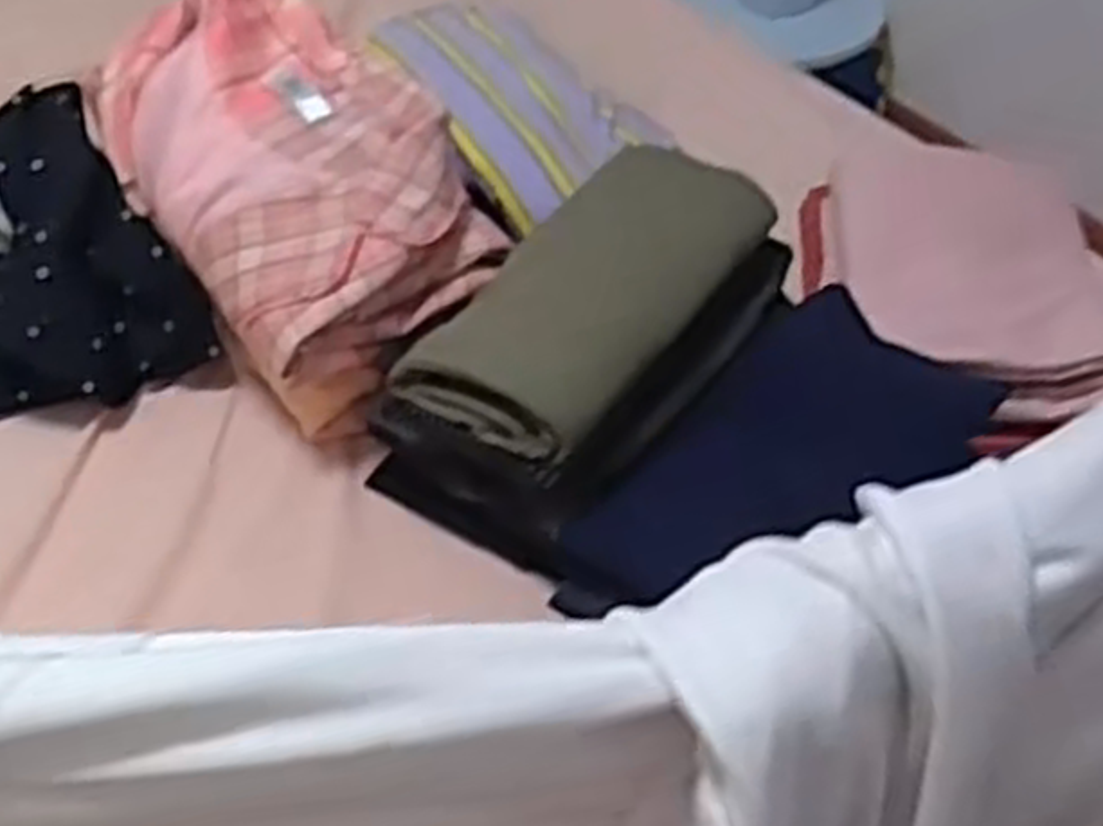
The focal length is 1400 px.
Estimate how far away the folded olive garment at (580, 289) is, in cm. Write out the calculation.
Edges: (455, 440), (729, 169)
Real size: about 24.7 cm
Apparent size = sqrt((729 - 455)^2 + (440 - 169)^2) = 385 px
Depth = focal length * real size / apparent size = 1400 * 24.7 / 385 = 89.8 cm
